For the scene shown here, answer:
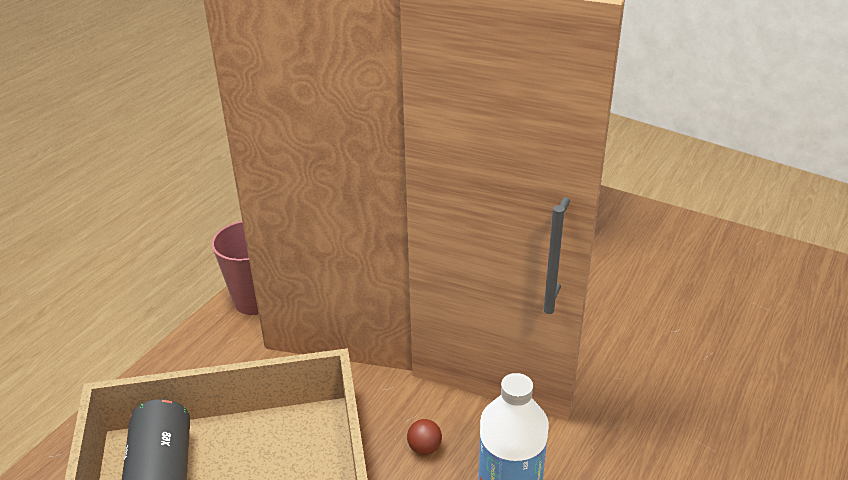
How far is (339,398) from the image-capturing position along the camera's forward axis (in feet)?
3.376

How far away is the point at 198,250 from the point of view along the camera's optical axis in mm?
2778

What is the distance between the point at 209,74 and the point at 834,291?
3182 mm

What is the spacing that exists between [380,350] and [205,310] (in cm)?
27.3

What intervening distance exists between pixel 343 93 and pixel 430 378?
385mm

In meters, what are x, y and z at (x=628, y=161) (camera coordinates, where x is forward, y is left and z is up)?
(3.181, -0.770, 0.295)

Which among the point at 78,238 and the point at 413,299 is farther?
the point at 78,238

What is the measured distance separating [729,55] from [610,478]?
2498 millimetres

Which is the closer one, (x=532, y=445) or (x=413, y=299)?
(x=532, y=445)

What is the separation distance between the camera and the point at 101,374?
2.331 m

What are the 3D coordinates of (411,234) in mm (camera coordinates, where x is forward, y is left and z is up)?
(924, 14, 6)

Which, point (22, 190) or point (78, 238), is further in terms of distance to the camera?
point (22, 190)

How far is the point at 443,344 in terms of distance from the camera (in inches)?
39.52

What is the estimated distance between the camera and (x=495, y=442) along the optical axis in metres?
0.820

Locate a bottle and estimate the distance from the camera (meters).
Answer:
(513, 434), 0.812 meters

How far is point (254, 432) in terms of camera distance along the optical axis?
989mm

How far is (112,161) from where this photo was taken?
3239mm

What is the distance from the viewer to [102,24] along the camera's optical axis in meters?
4.324
